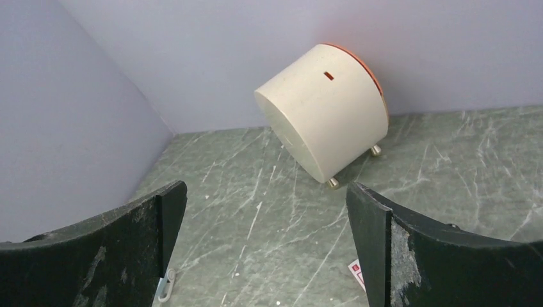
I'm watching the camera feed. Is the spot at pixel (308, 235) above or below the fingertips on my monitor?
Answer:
below
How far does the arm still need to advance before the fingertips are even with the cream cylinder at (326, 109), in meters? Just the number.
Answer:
0.287
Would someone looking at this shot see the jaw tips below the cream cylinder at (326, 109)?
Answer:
yes
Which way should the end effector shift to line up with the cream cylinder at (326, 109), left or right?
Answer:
right
